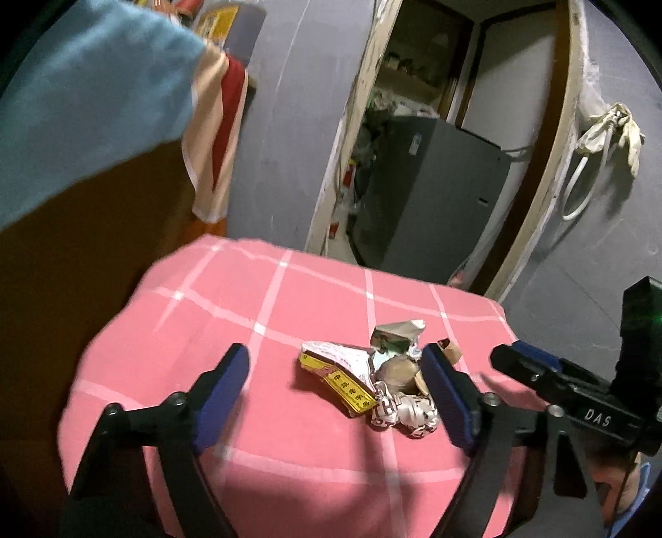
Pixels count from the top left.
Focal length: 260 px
- Can you tell me whether the spot at pixel 376,443 or the desk at 289,314 is closer to the camera?
= spot at pixel 376,443
- What distance separates the balled-up printed wrapper at 408,414 from the camera? Report lengths in inches. Roughly is fine. Number only.
= 6
- Could you figure out which of the spot at pixel 356,128 and the yellow printed strip at 339,379 is farther away?
= spot at pixel 356,128
- In terms of distance from the camera, does the spot at pixel 454,140 exceed the spot at pixel 259,114?
= Yes
